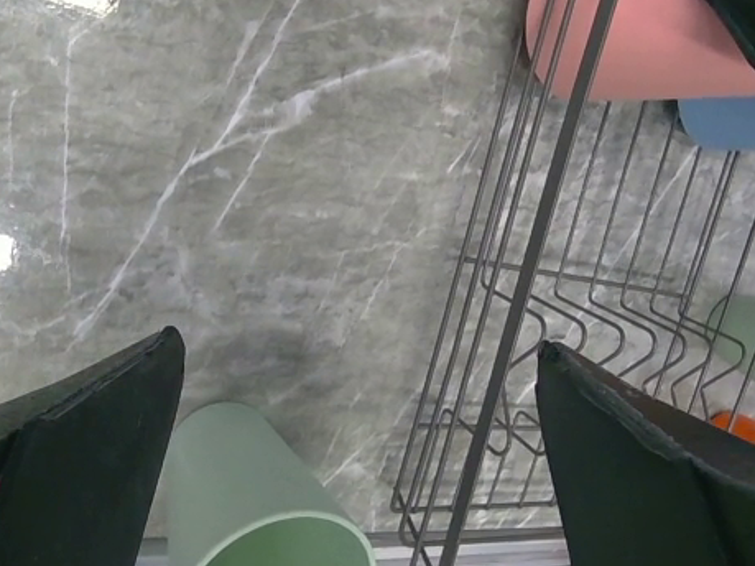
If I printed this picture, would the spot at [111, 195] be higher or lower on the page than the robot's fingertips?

Higher.

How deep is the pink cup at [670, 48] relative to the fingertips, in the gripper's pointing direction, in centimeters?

About 18.9 cm.

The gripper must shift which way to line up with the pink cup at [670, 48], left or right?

Right.

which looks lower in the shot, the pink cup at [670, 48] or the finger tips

The finger tips.

